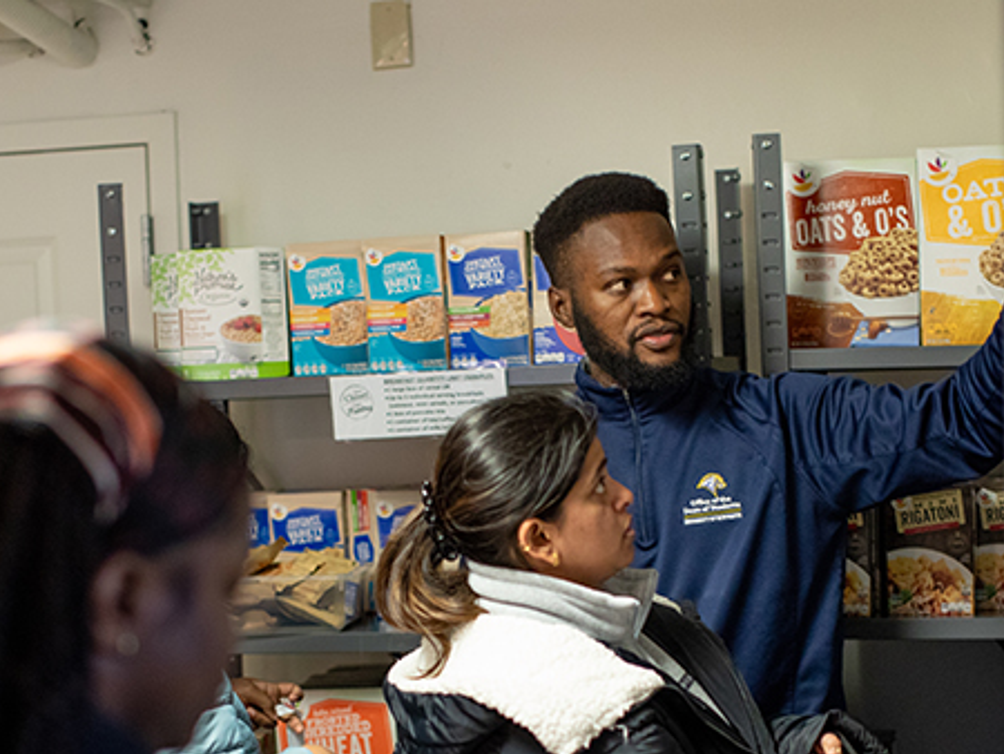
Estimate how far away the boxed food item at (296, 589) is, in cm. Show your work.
Edge pixels: (238, 591), (368, 588)
Real size ≈ 27.9 cm
Size in the image = √((368 - 238)² + (591 - 588)²) = 130 px
Focal length ≈ 1300 px
Depth = focal length × real size / size in the image = 1300 × 27.9 / 130 = 279.0 cm
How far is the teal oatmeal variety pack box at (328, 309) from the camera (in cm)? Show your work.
Edge pixels: (324, 243), (332, 375)
Real size ≈ 28.3 cm
Size in the image = √((332 - 324)² + (375 - 243)²) = 132 px
Depth = focal length × real size / size in the image = 1300 × 28.3 / 132 = 278.7 cm
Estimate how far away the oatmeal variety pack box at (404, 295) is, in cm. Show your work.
Edge pixels: (402, 238), (409, 371)
Real size ≈ 28.1 cm
Size in the image = √((409 - 402)² + (371 - 238)²) = 133 px
Depth = focal length × real size / size in the image = 1300 × 28.1 / 133 = 274.7 cm
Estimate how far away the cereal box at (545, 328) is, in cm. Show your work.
Edge pixels: (537, 254), (539, 364)
Real size ≈ 22.8 cm
Size in the image = √((539 - 537)² + (364 - 254)²) = 110 px
Depth = focal length × real size / size in the image = 1300 × 22.8 / 110 = 269.5 cm
